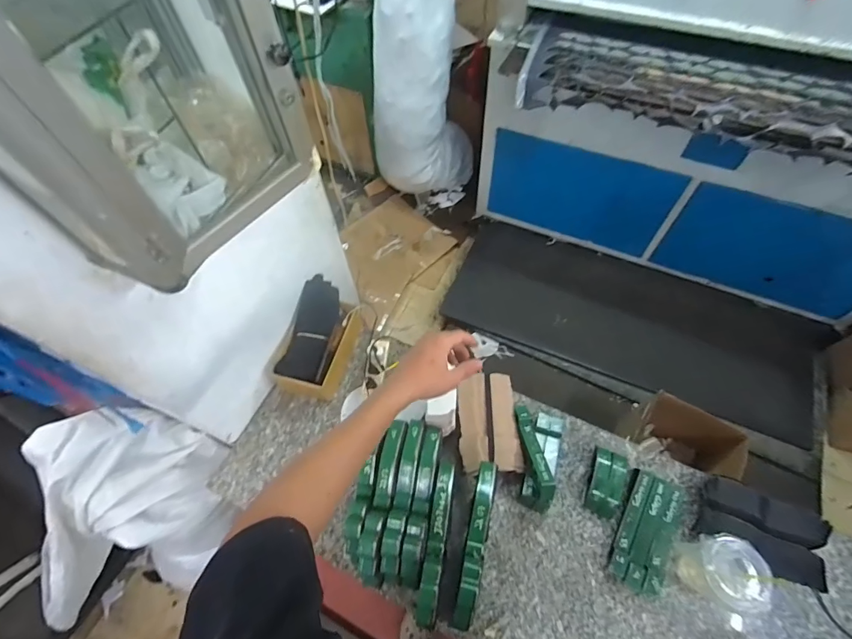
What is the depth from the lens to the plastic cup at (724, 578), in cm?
80.7
